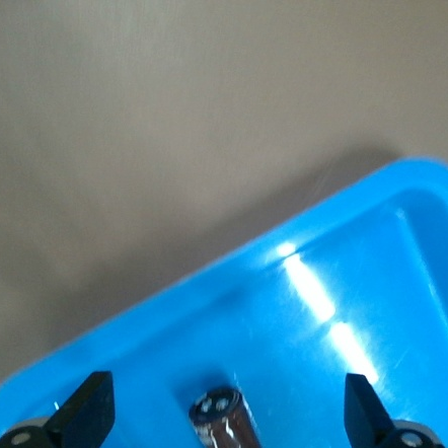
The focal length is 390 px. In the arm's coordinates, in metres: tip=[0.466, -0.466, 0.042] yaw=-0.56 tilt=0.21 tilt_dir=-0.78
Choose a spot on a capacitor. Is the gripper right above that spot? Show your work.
Capacitor: pixel (228, 434)
Going straight down, the gripper lands at: (216, 352)
Gap right in the picture ≈ 0.002 m
Gap up in the picture ≈ -0.032 m
Picture right, in the arm's axes = (cos(yaw), sin(yaw)) = (cos(-0.56), sin(-0.56)) = (0.847, -0.531)
Picture up, in the arm's axes = (-sin(yaw), cos(yaw)) = (0.531, 0.847)
Move = gap right * picture right + gap up * picture up = 0.002 * (0.847, -0.531) + (-0.032) * (0.531, 0.847) = (-0.015, -0.028) m
Goal = tip + move = (0.466, -0.466) + (-0.015, -0.028) = (0.451, -0.494) m
Distance to move = sqrt((-0.015)^2 + (-0.028)^2) = 0.032 m
Lined up (within 0.02 m)? 0.032 >= 0.02, so no
